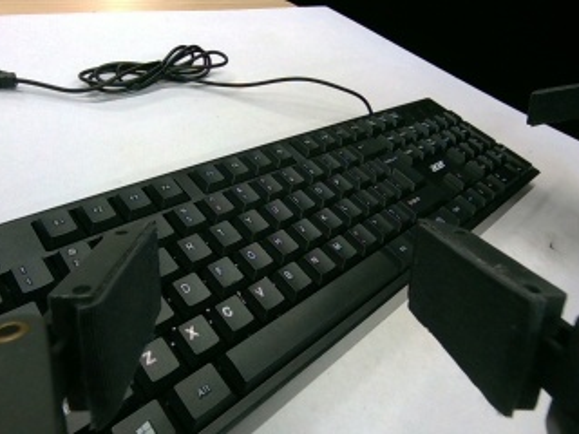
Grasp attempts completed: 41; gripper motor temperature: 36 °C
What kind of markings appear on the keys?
White letters and symbols
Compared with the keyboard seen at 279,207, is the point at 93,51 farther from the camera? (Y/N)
Y
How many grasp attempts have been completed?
41 grasp attempts
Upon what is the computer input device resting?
The keyboard is resting on a white table.
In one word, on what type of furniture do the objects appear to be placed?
Table
